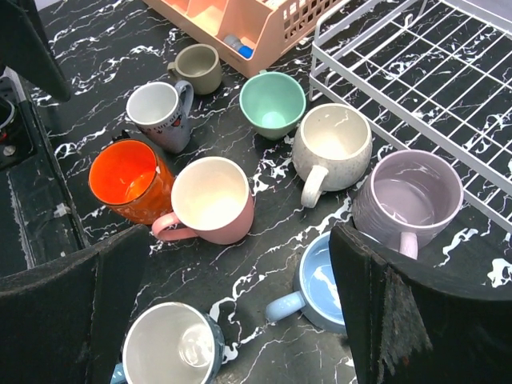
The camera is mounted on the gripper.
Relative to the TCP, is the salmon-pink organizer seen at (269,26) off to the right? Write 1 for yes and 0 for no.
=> 1
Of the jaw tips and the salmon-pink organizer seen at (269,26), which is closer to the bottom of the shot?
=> The jaw tips
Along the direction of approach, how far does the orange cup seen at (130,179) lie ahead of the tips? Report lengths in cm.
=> About 21.2 cm
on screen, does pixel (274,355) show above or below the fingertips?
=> Below
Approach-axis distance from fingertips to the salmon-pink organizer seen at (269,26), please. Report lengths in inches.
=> About 15.5 in
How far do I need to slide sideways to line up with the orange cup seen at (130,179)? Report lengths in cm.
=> Left: 16.2 cm
